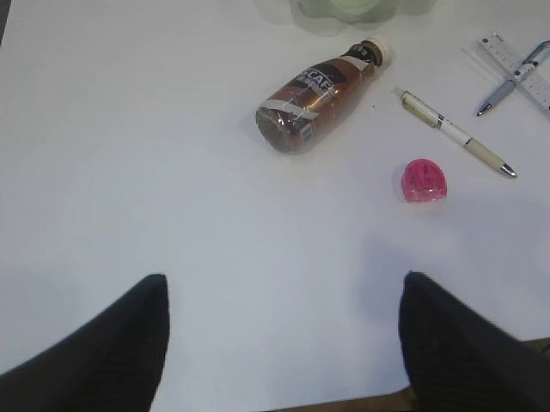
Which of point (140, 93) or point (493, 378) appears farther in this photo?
point (140, 93)

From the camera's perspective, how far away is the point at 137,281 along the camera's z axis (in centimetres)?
39.6

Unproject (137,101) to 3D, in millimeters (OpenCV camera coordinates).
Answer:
(-158, -104, 488)

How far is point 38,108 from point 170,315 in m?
0.30

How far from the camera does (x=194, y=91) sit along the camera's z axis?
48.9 cm

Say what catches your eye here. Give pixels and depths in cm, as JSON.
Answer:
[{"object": "pen", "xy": [455, 132], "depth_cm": 42.8}, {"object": "bottle", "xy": [314, 95], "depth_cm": 40.3}]

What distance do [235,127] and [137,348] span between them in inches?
15.01

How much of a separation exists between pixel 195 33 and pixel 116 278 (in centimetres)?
31.1

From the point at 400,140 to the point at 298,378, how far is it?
0.25 metres

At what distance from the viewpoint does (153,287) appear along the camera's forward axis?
0.11 m

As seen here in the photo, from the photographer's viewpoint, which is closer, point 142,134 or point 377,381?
point 377,381

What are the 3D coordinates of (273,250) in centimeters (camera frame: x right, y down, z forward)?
(-0.2, 5.5, 39.8)

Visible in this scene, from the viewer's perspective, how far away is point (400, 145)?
43.6 cm

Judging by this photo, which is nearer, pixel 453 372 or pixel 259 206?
pixel 453 372

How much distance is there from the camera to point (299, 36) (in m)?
0.51

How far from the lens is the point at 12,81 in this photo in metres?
0.52

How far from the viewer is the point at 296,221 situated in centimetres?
40.9

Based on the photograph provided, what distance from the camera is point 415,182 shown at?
0.40 metres
